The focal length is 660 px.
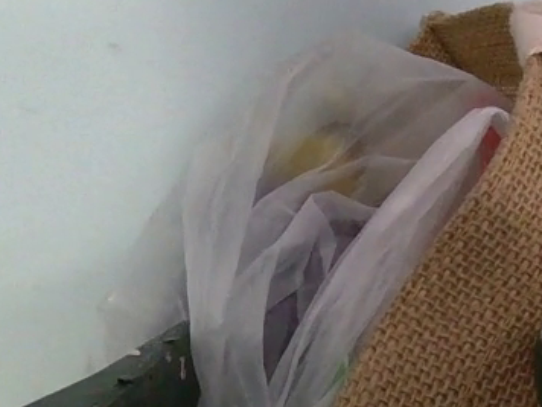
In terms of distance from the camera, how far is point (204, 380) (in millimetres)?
138

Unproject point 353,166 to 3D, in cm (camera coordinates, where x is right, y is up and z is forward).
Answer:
(2.4, 1.0, 18.6)

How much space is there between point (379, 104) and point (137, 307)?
9.7cm

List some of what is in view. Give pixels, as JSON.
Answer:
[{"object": "thin clear plastic bag", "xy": [293, 237]}]

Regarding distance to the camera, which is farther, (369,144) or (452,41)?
(452,41)

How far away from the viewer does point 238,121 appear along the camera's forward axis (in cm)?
21.8

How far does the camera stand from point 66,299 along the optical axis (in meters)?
0.199

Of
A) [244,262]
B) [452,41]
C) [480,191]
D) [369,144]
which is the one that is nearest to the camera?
[480,191]

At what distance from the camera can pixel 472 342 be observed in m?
0.125

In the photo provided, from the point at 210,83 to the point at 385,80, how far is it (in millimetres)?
55

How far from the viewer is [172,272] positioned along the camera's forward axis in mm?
213

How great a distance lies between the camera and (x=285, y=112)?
204 millimetres

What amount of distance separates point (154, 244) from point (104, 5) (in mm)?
70

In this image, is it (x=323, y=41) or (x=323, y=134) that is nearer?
(x=323, y=134)

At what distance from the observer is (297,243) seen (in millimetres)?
158

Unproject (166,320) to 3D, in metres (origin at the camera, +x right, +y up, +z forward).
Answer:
(-0.032, -0.038, 0.215)

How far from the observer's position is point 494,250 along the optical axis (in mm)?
128
